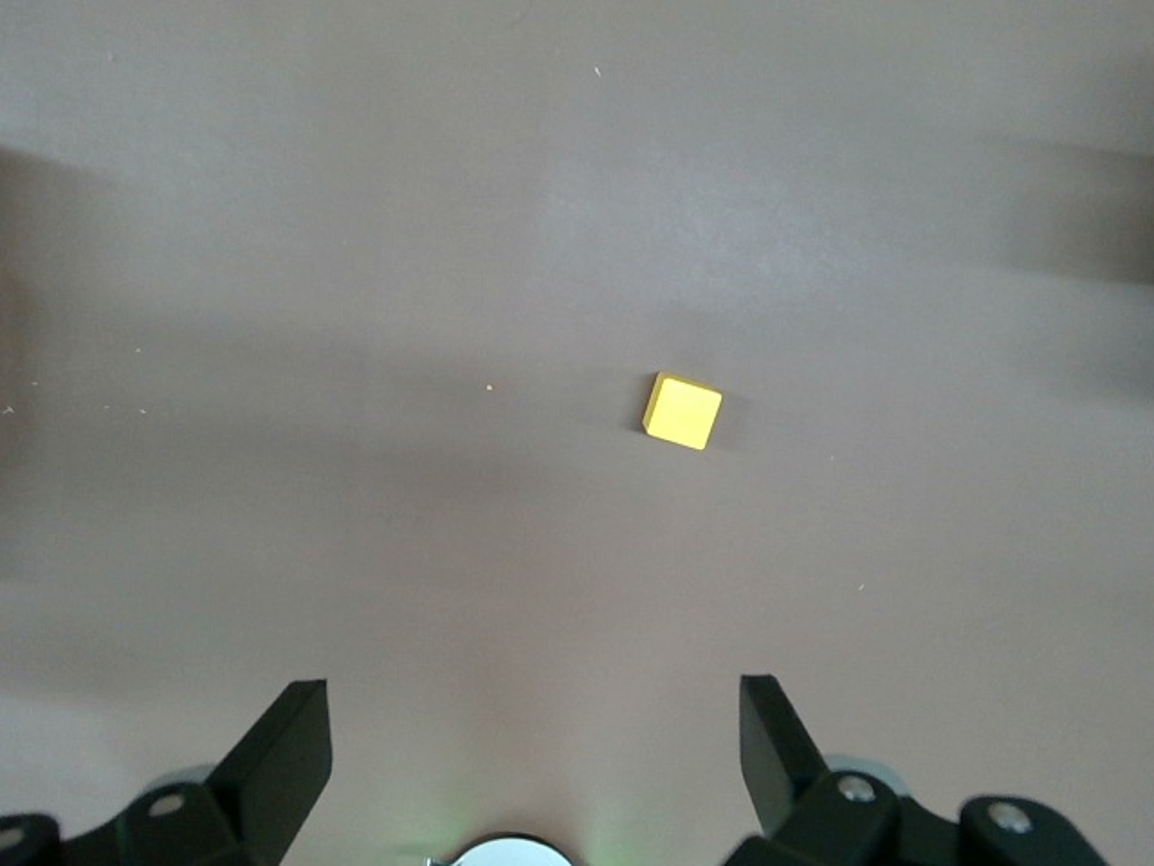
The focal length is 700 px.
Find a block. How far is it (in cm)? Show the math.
Pixel: (684, 412)
Opposite edges: (648, 401), (715, 423)
Apparent span = sqrt((715 - 648)^2 + (423 - 401)^2) = 71 px
Actual span ≈ 5.8 cm
Depth = focal length * actual span / apparent span = 700 * 5.8 / 71 = 57.2 cm
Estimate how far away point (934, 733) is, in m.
0.679
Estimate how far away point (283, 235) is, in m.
0.591
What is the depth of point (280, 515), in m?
0.644
